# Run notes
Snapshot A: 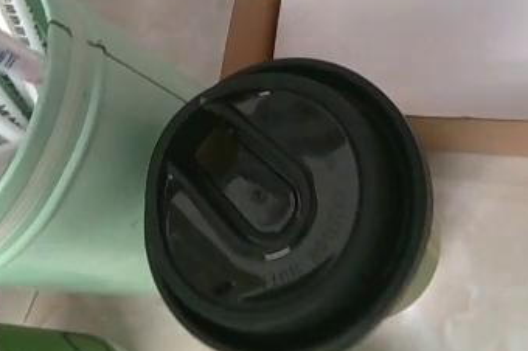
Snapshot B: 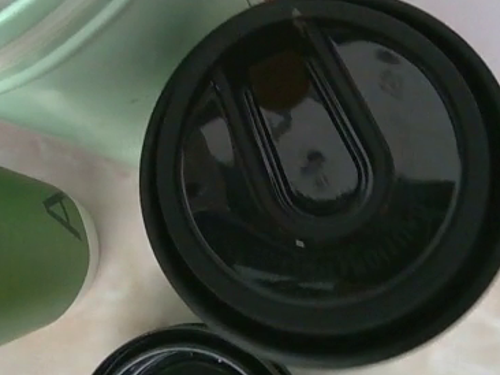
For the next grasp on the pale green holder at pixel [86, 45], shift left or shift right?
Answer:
left
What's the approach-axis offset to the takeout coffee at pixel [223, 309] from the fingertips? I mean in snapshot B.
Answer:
about 2.1 cm
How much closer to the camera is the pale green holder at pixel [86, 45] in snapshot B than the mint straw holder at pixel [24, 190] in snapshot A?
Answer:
4.6 cm
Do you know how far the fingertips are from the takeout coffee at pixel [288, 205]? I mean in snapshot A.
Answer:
about 7.1 cm
